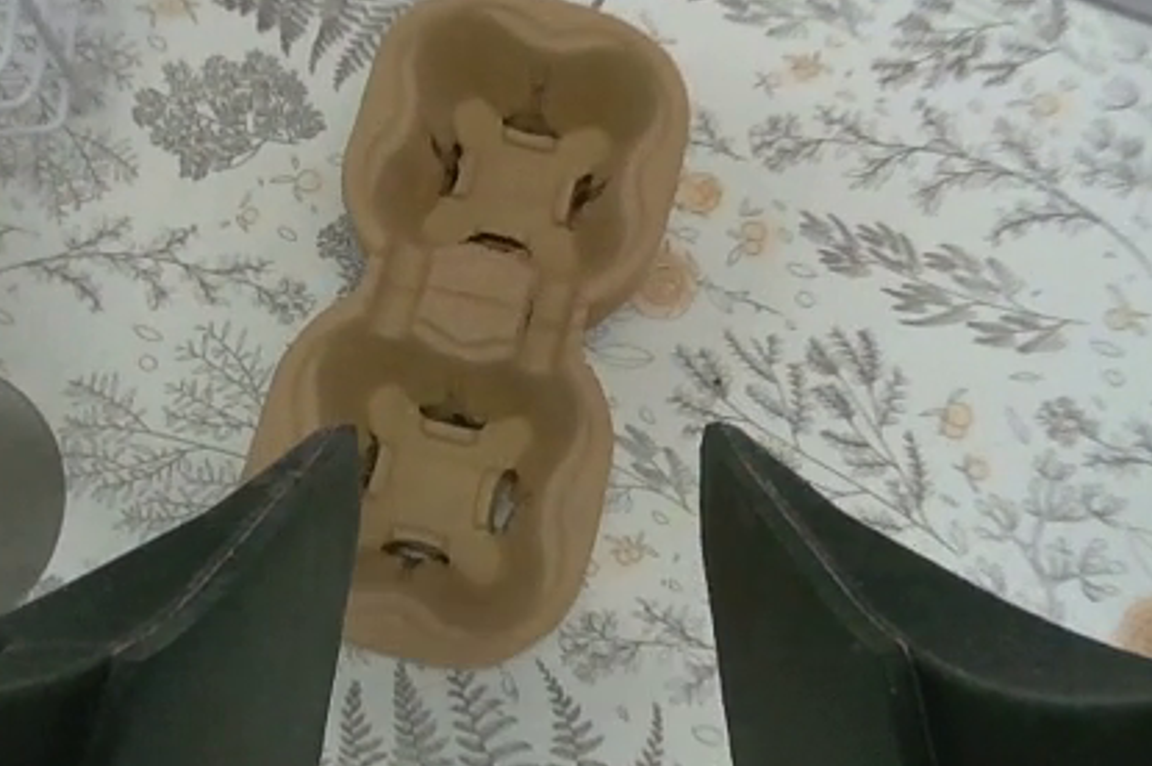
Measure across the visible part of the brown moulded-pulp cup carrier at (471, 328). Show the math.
True size ≈ 21.3 cm
Edge pixels: (377, 651), (567, 4)
Apparent size = √((567 - 377)² + (651 - 4)²) = 674 px
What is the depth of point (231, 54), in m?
0.437
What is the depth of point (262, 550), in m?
0.099
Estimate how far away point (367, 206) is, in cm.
34.5
